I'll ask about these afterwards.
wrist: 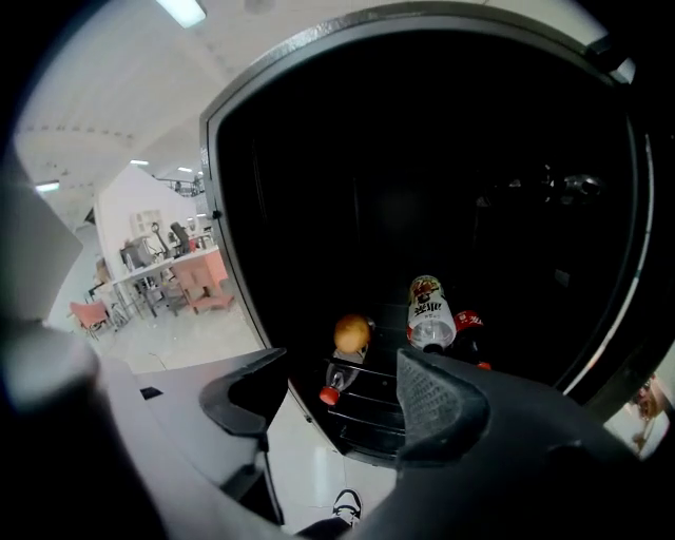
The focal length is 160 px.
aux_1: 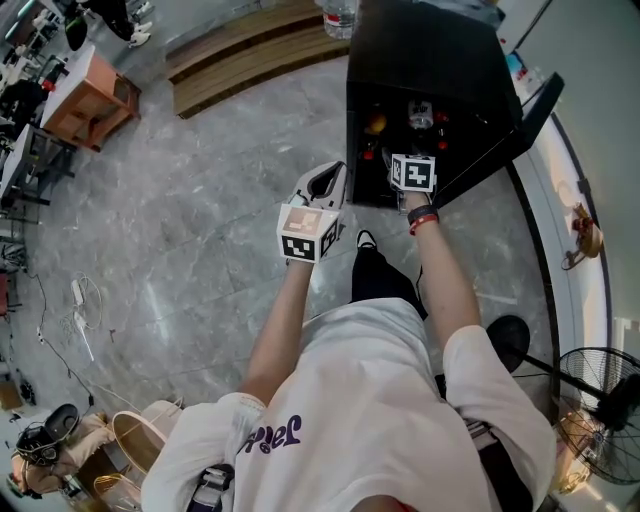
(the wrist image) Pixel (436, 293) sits 28.0 cm from the camera.
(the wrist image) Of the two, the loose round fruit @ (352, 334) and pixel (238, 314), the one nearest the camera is the loose round fruit @ (352, 334).
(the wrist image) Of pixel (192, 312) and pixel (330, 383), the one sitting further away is pixel (192, 312).
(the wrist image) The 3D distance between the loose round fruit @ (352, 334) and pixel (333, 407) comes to 21.0 cm.
